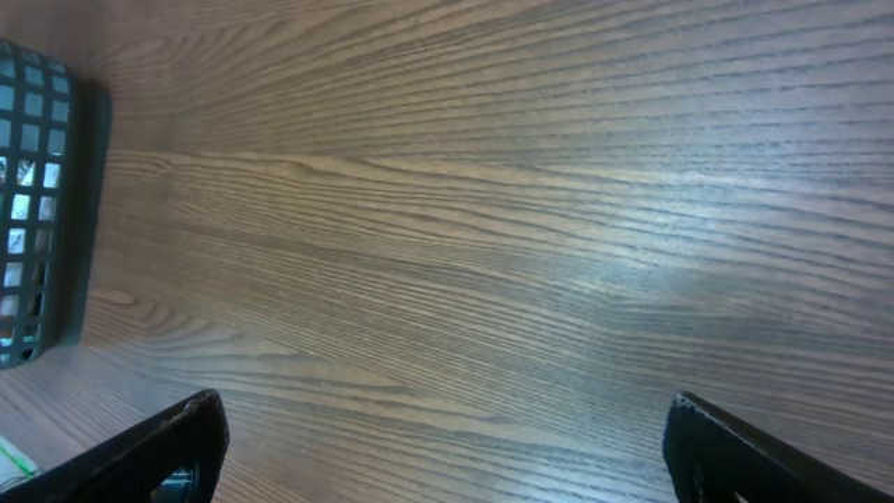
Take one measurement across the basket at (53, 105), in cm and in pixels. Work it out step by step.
Real span: about 32.5 cm
Opposite edges: (55, 60), (55, 344)
Span in pixels = 344 - 60 = 284 px
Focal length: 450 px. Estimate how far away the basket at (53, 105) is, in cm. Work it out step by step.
Depth = focal length * real span / span in pixels = 450 * 32.5 / 284 = 51.5 cm
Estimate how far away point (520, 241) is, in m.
0.291
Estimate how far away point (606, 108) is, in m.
0.267
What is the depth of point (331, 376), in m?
0.363
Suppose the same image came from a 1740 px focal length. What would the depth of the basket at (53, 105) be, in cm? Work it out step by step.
Depth = focal length * real span / span in pixels = 1740 * 32.5 / 284 = 199.1 cm
